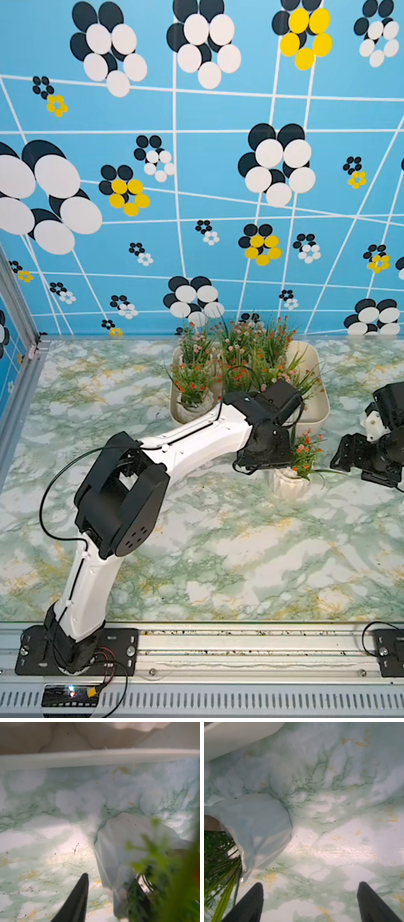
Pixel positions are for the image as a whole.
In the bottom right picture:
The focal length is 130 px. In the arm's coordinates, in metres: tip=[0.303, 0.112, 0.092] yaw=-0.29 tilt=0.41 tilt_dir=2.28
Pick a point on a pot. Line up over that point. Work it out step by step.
Pot: pixel (256, 829)
Spot straight below the gripper: (329, 840)
Gap right in the image ≈ -0.065 m
Gap up in the image ≈ 0.023 m
Image right, in the arm's axes = (cos(yaw), sin(yaw)) = (cos(-0.29), sin(-0.29)) = (0.958, -0.286)
Image up, in the arm's axes = (-sin(yaw), cos(yaw)) = (0.286, 0.958)
Move = gap right * image right + gap up * image up = -0.065 * (0.958, -0.286) + 0.023 * (0.286, 0.958) = (-0.056, 0.041) m
New position = tip + move = (0.303, 0.112) + (-0.056, 0.041) = (0.247, 0.153) m
Length of the move = sqrt((-0.056)^2 + 0.041^2) = 0.069 m
Lined up to begin with (within 0.02 m)? 0.069 >= 0.02, so no
